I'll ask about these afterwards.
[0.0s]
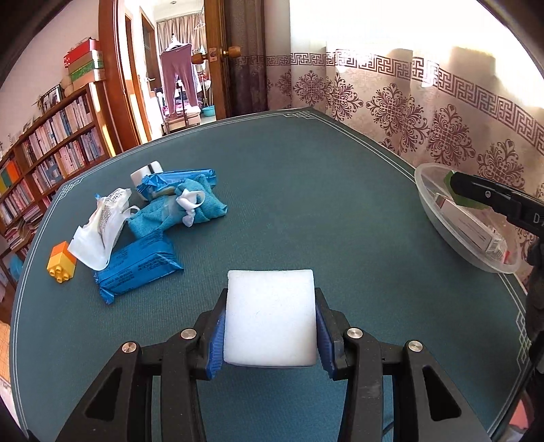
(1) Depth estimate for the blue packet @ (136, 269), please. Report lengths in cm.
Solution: 16.0 cm
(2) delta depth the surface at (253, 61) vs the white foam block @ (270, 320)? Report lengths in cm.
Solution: 61.2 cm
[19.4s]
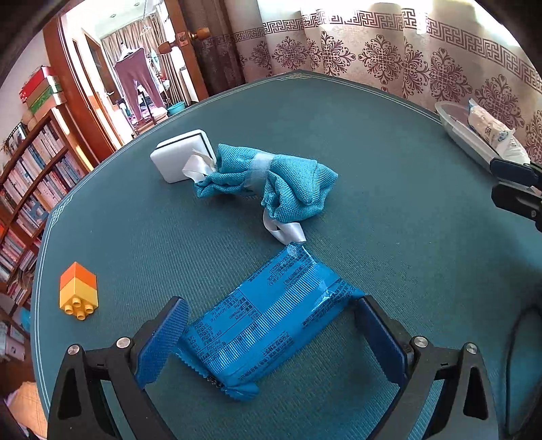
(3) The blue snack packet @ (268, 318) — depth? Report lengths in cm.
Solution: 9.8 cm
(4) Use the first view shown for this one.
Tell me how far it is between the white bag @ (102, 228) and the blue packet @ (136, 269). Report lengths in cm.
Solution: 6.4 cm
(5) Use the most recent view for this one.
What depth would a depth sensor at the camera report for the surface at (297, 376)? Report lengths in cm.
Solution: 9.6 cm
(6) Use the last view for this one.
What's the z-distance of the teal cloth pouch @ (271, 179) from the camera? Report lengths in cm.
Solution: 13.3 cm
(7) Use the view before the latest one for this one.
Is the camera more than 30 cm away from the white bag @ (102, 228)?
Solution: No
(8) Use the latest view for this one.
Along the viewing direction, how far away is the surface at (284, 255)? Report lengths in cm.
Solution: 11.7 cm
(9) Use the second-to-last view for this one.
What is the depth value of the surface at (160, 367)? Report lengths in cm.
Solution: 6.2 cm
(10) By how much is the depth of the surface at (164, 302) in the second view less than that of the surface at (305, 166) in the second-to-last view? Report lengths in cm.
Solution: 16.9 cm
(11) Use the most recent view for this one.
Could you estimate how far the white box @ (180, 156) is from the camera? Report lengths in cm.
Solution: 18.0 cm
